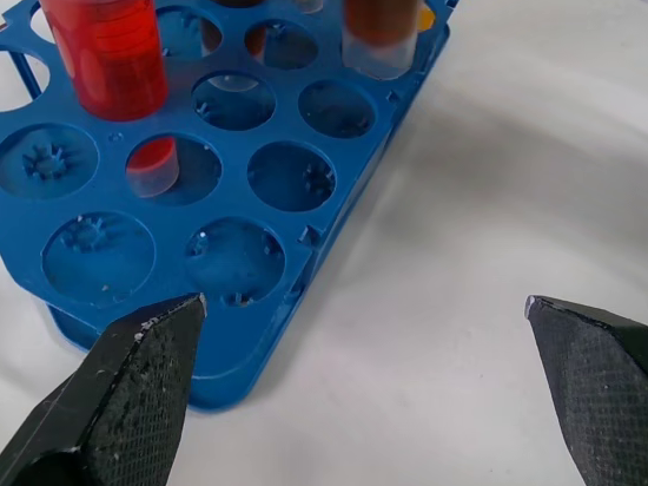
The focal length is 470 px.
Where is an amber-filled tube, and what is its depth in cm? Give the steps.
Location: (378, 44)
Edge pixels: (342, 33), (417, 36)
Size in the image = √((417 − 342)² + (36 − 33)²) = 75 px
Actual size ≈ 2.7 cm
Depth = focal length × actual size ÷ size in the image = 470 × 2.7 ÷ 75 = 16.9 cm
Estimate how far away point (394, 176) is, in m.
0.215
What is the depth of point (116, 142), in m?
0.142
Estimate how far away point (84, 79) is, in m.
0.133
